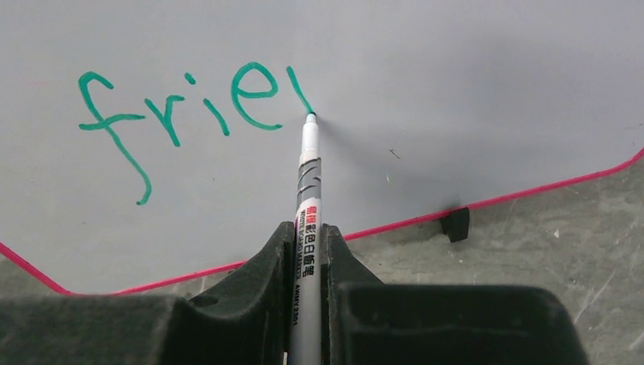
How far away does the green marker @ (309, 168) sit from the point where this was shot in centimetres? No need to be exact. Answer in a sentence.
The green marker @ (309, 168) lies at roughly 16 cm from the camera.
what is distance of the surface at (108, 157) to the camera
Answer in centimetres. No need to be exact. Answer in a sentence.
Looking through the camera, the surface at (108, 157) is about 19 cm away.
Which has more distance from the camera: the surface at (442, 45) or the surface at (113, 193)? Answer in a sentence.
Of the surface at (113, 193) and the surface at (442, 45), the more remote from the camera is the surface at (113, 193).
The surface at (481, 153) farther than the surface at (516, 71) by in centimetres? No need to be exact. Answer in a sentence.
Depth-wise, the surface at (481, 153) exceeds the surface at (516, 71) by 4 cm.
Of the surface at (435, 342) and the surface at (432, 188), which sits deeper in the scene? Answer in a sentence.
Comparing how far the surface at (435, 342) and the surface at (432, 188) are from the camera, the farther is the surface at (432, 188).
